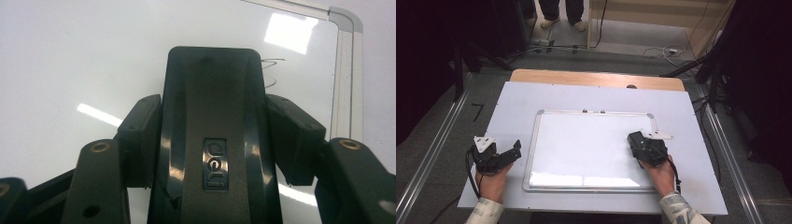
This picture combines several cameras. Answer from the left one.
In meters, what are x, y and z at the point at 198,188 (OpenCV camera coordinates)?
(0.000, 0.027, 0.072)

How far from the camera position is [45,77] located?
13.5cm

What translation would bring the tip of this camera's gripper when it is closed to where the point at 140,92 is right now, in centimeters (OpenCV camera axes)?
(-4.6, -1.9, 1.9)

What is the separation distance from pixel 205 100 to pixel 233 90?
0.046ft

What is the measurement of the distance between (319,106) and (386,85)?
0.214 feet

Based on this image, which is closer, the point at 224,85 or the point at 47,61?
the point at 224,85

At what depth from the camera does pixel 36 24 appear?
15.9cm

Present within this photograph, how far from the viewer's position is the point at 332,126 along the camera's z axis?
122 millimetres

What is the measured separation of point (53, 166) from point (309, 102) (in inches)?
6.12

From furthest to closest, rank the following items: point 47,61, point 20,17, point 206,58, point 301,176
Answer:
point 20,17
point 47,61
point 206,58
point 301,176

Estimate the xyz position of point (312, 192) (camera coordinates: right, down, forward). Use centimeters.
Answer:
(6.0, 4.3, 10.6)

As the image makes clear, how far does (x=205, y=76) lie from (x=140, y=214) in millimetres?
74

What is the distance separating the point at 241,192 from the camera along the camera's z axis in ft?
0.234

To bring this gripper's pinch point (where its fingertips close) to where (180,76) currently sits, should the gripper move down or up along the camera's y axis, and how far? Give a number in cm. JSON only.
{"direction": "up", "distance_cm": 2.3}

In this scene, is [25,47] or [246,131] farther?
[25,47]

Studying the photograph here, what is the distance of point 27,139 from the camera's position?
115 mm

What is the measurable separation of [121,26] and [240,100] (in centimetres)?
12.1

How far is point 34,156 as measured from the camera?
111mm

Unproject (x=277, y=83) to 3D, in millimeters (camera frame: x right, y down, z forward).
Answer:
(54, -19, 136)

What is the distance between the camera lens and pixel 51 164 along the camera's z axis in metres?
0.109

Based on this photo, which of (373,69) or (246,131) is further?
(373,69)

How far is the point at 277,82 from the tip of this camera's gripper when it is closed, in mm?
58

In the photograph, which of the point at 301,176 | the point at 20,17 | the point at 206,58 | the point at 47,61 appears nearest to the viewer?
the point at 301,176

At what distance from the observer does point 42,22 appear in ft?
0.525

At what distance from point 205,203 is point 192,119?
3.3 cm

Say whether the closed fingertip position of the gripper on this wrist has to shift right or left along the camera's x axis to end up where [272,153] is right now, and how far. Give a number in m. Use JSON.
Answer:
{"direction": "right", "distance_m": 0.021}

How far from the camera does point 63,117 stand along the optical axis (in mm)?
122
